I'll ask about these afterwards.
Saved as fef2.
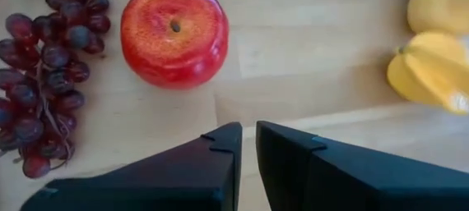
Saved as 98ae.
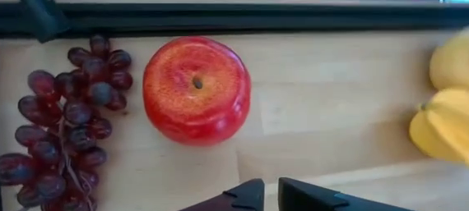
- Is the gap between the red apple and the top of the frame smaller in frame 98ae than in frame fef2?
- No
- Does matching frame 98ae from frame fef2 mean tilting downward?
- No
